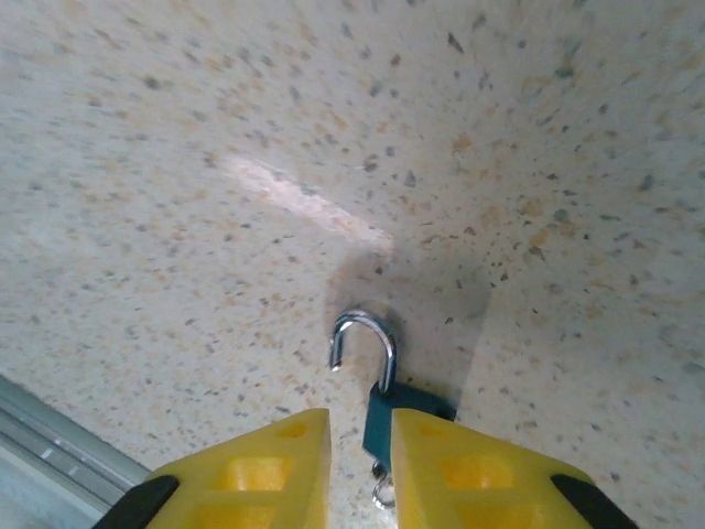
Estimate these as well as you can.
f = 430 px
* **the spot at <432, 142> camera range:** 9.2 centimeters
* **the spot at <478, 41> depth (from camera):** 8.1 centimeters
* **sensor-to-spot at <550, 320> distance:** 10.1 centimeters
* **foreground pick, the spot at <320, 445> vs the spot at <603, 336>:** the spot at <320, 445>
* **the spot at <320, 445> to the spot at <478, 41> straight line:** 8.0 centimeters
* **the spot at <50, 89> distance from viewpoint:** 12.5 centimeters
